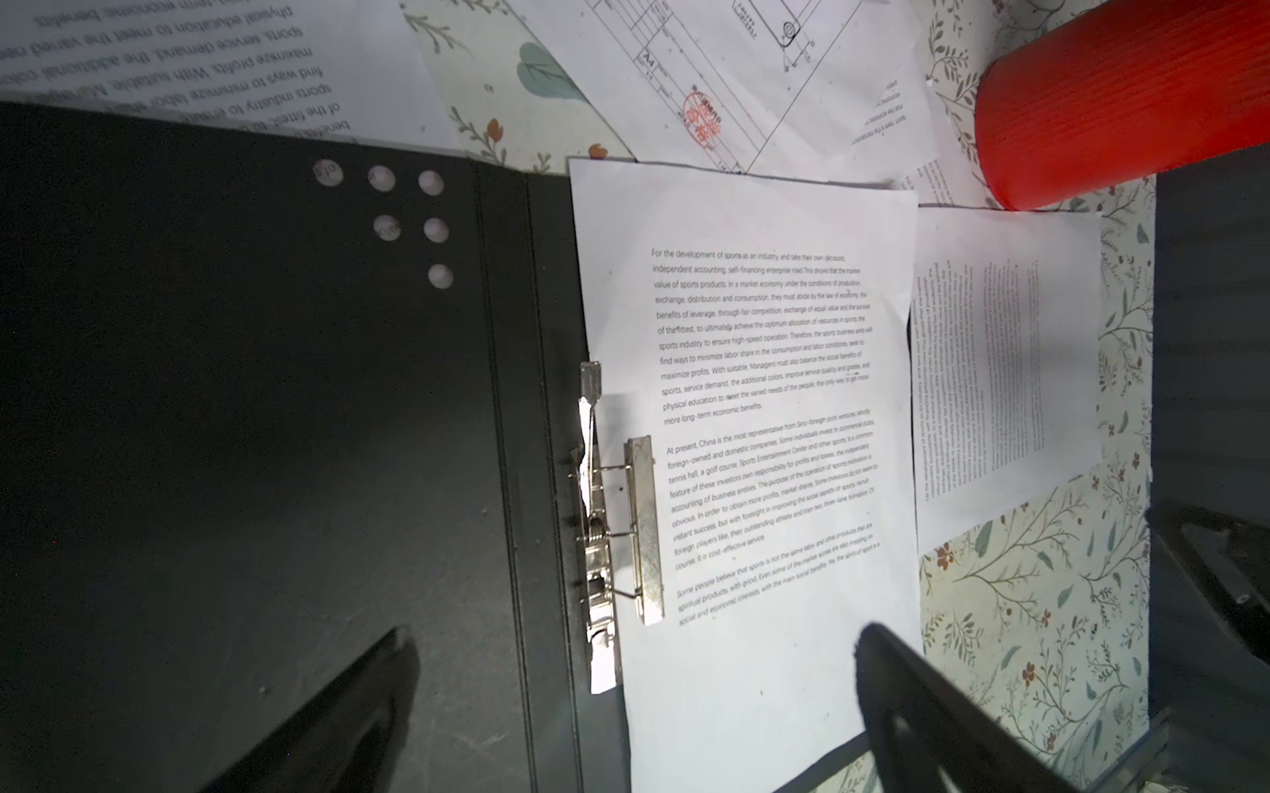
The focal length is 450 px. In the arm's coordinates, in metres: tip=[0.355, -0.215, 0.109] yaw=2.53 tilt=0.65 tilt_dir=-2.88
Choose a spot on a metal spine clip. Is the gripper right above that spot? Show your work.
Metal spine clip: at (597, 538)
Spot straight below the gripper: (529, 540)
Offset right in the image: about 0.028 m
Offset up in the image: about -0.003 m
Image right, in the arm's axes = (cos(yaw), sin(yaw)) = (cos(2.53), sin(2.53)) = (-0.819, 0.574)
Image up, in the arm's axes = (-sin(yaw), cos(yaw)) = (-0.574, -0.819)
Move = offset right * image right + offset up * image up = 0.028 * (-0.819, 0.574) + (-0.003) * (-0.574, -0.819) = (-0.021, 0.019) m
New position = tip + move = (0.355, -0.215) + (-0.021, 0.019) = (0.334, -0.196) m
Length of the move = sqrt((-0.021)^2 + 0.019^2) = 0.028 m
Lined up (within 0.02 m)? 0.028 >= 0.02, so no
